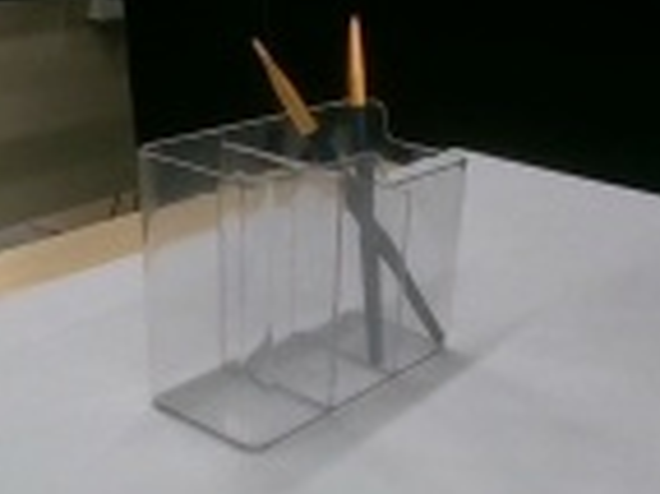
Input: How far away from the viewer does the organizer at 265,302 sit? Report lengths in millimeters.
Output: Approx. 350 millimeters
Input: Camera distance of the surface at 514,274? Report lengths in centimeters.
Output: Approx. 52.6 centimeters
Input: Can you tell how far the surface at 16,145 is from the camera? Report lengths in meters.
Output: Approx. 1.836 meters
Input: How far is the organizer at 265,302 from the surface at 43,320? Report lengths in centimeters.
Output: Approx. 14.3 centimeters
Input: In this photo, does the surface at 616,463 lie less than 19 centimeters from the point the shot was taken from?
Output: No
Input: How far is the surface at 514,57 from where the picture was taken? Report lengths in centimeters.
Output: Approx. 128.6 centimeters
